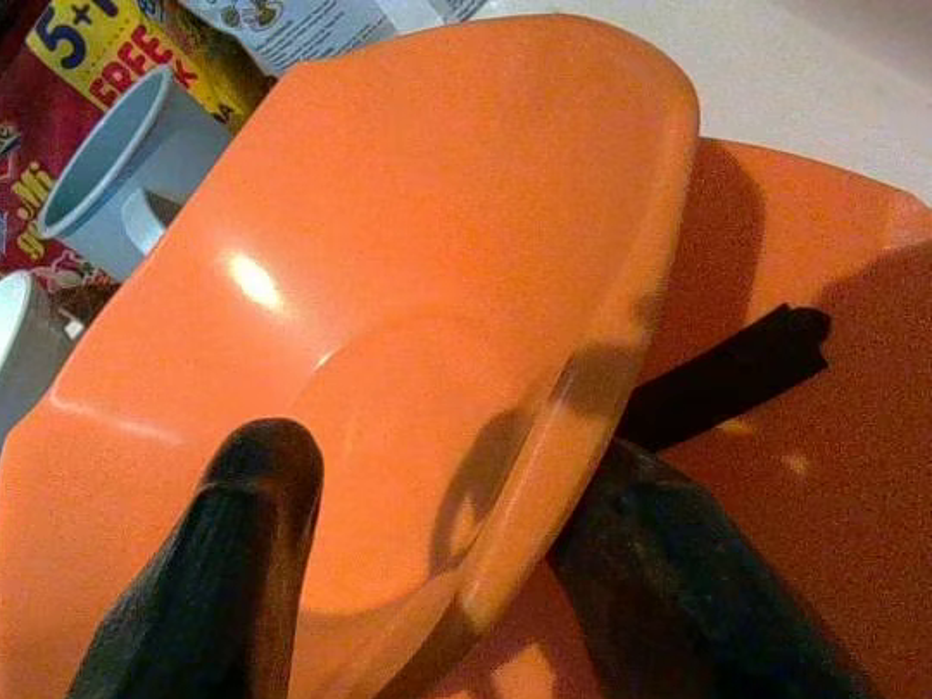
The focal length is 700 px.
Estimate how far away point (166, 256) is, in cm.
21.1
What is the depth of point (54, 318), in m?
0.33
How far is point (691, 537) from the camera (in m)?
0.07
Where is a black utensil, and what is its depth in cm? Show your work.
Pixel: (724, 371)
Edge pixels: (709, 350), (745, 413)
Span in pixels = sqrt((745 - 709)**2 + (413 - 350)**2) = 73 px
Physical span ~ 1.2 cm
Depth = focal length * physical span / span in pixels = 700 * 1.2 / 73 = 11.5 cm
